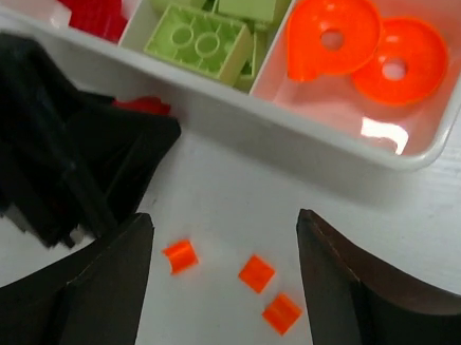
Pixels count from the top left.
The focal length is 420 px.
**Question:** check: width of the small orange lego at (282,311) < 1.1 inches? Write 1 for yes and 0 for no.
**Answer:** 1

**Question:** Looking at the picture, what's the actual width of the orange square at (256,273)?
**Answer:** About 0.6 inches.

